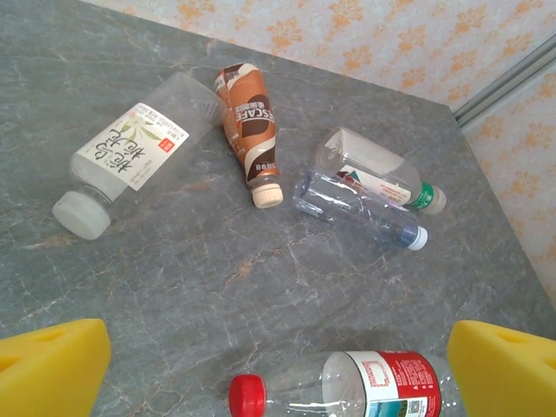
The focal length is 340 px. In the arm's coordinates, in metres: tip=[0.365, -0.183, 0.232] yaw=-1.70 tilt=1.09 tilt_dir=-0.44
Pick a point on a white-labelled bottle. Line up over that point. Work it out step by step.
White-labelled bottle: pixel (132, 161)
Spot straight below the gripper: (141, 388)
Gap right in the picture ≈ -0.048 m
Gap up in the picture ≈ 0.164 m
Picture right, in the arm's axes = (cos(yaw), sin(yaw)) = (cos(-1.70), sin(-1.70)) = (-0.129, -0.992)
Picture up, in the arm's axes = (-sin(yaw), cos(yaw)) = (0.992, -0.129)
Move = gap right · picture right + gap up · picture up = -0.048 · (-0.129, -0.992) + 0.164 · (0.992, -0.129) = (0.169, 0.026) m
Goal = tip + move = (0.365, -0.183) + (0.169, 0.026) = (0.534, -0.157) m
Length of the move = √(0.169² + 0.026²) = 0.171 m
Lined up before moving (within 0.02 m)? 0.171 ≥ 0.02, so no
